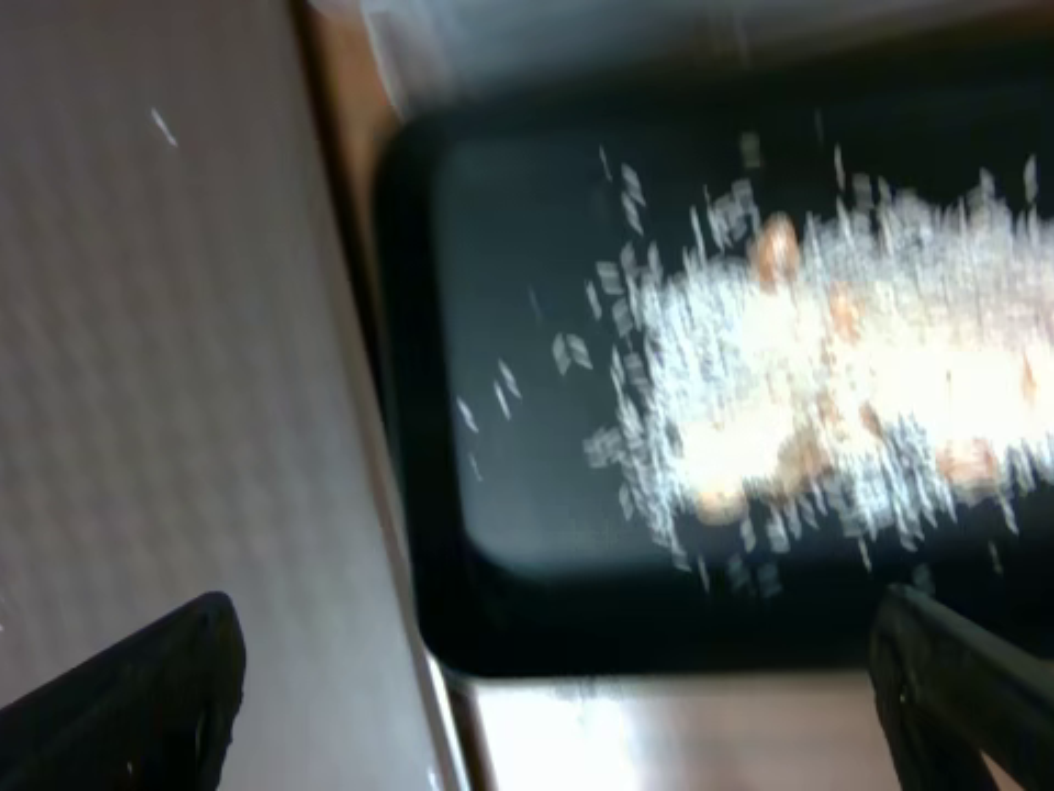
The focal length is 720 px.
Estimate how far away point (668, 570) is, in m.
0.258
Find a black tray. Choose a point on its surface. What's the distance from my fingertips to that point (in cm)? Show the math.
Where the fingertips would meet: pixel (540, 654), depth ≈ 9.5 cm
Black tray: pixel (556, 594), depth ≈ 26.4 cm
Ahead = object depth - fingertip depth = 26.4 - 9.5 = 16.9 cm
Right of the fingertips ≈ 0.6 cm
Down from the fingertips ≈ 4.0 cm
Distance = √(ahead² + right² + down²) = √(16.9² + 0.6² + 4.0²) = 17.4 cm
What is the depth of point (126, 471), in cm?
27.4
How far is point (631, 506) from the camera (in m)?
0.256
